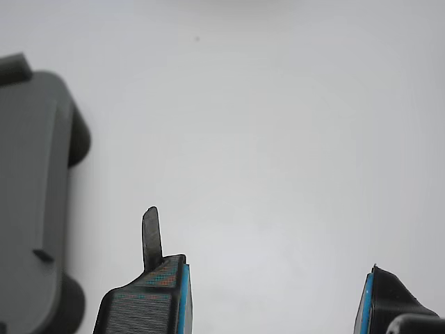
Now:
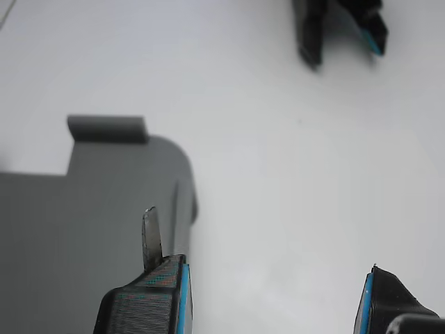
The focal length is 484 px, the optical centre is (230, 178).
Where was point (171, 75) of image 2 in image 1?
[70, 22]
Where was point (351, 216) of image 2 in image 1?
[254, 124]
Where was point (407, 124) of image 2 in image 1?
[314, 26]
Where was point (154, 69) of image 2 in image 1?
[54, 21]
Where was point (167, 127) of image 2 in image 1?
[65, 69]
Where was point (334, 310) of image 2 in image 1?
[243, 226]
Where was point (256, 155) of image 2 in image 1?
[150, 78]
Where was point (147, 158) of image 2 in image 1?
[29, 91]
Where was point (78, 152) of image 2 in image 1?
out of view
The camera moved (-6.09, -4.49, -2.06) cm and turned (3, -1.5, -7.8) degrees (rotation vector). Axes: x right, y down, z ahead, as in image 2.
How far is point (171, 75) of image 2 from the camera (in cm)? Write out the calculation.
Same point in image 1: (70, 22)
Lens distortion: too large to triangulate
Estimated depth: about 41.2 cm
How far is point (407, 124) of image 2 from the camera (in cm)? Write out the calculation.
Same point in image 1: (314, 26)
Lens distortion: too large to triangulate
Estimated depth: about 38.8 cm
